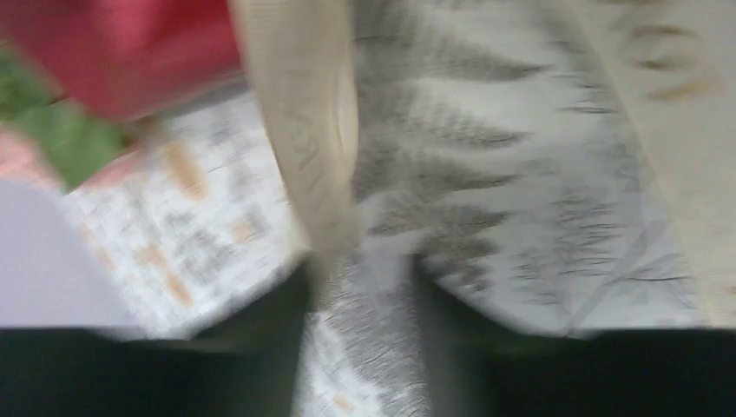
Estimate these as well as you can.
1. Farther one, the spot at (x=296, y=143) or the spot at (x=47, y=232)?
the spot at (x=47, y=232)
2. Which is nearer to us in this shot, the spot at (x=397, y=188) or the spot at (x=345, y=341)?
the spot at (x=397, y=188)
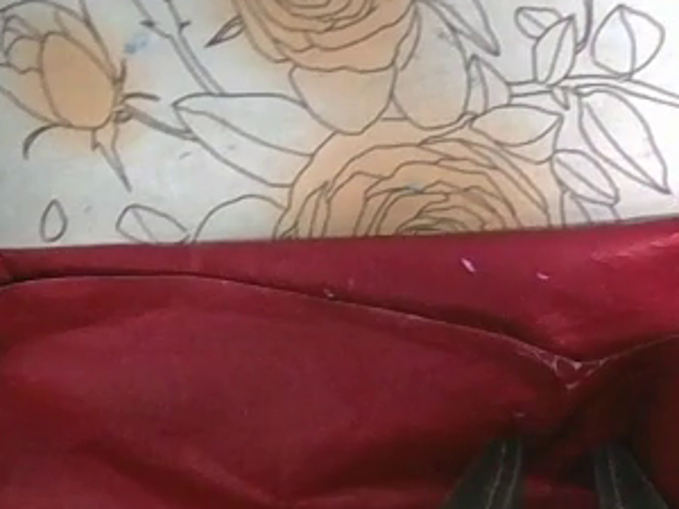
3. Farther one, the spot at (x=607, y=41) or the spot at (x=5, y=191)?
the spot at (x=5, y=191)
